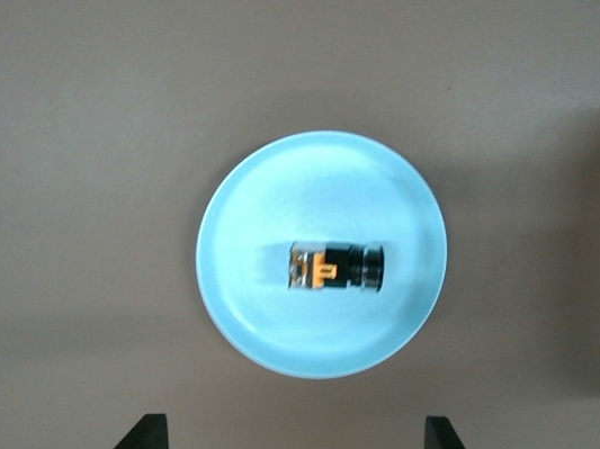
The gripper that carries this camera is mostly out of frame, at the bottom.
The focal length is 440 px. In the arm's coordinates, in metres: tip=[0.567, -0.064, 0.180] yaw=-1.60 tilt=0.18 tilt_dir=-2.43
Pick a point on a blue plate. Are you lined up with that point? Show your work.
Blue plate: pixel (315, 186)
Going straight down, the gripper lands at: (281, 303)
Gap right in the image: about 0.028 m
Gap up in the image: about 0.090 m
Image right, in the arm's axes = (cos(yaw), sin(yaw)) = (cos(-1.60), sin(-1.60)) = (-0.029, -1.000)
Image up, in the arm's axes = (-sin(yaw), cos(yaw)) = (1.000, -0.029)
Move = gap right * image right + gap up * image up = 0.028 * (-0.029, -1.000) + 0.090 * (1.000, -0.029) = (0.089, -0.031) m
Target = tip + move = (0.567, -0.064) + (0.089, -0.031) = (0.656, -0.095) m
Length of the move = sqrt(0.089^2 + (-0.031)^2) = 0.094 m
Lined up (within 0.02 m)? 0.094 >= 0.02, so no
